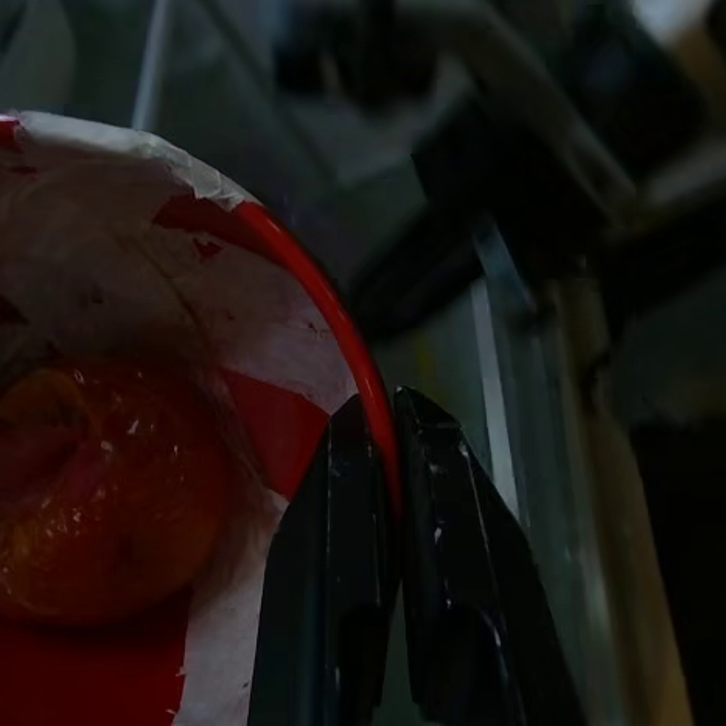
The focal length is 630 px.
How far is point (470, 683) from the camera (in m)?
0.066
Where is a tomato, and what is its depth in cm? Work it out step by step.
Position in the image: (83, 492)
Endpoints: (64, 365), (108, 621)
Apparent size = sqrt((108 - 64)^2 + (621 - 365)^2) = 260 px
Real size: about 5.8 cm
Depth = focal length * real size / apparent size = 630 * 5.8 / 260 = 14.1 cm
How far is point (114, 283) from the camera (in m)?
0.140
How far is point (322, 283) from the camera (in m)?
0.087
